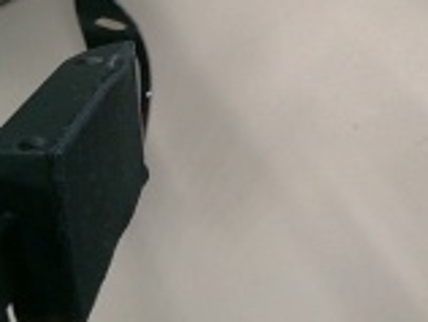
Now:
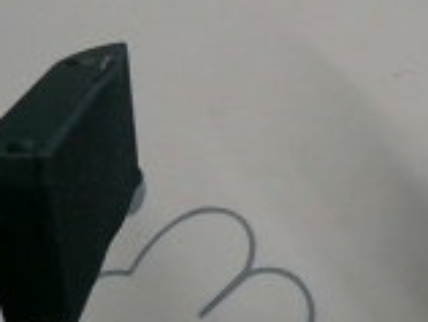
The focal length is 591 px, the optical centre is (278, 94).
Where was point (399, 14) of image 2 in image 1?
out of view
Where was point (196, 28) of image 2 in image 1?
[315, 301]
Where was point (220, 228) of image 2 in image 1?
out of view
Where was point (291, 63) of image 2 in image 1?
out of view
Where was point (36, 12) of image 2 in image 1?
[147, 239]
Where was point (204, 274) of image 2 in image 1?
out of view
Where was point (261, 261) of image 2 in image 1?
out of view
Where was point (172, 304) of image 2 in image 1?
out of view
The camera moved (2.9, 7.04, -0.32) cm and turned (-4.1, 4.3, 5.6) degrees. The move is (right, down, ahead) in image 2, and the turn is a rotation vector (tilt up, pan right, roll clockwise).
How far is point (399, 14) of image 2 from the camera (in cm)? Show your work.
In image 1: out of view, so can't triangulate
Estimated depth ≈ 17.1 cm
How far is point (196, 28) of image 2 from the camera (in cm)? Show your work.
In image 1: (315, 301)
Lens distortion: small
Corrected for the turn = (315, 301) rotated by (4.1, -4.3, -5.6) degrees = (288, 252)
Shift in y = 252 - 28 = 224 px
Pixels from centre = 252 - 94 = 158 px
Depth = (focal length × move down - pixels from centre × move ahead) / shift = (591 × 7.04 - 158 × (-0.32)) / 224 = (4160.64 - (-50.56)) / 224 = 4211.2 / 224 = 18.8 cm
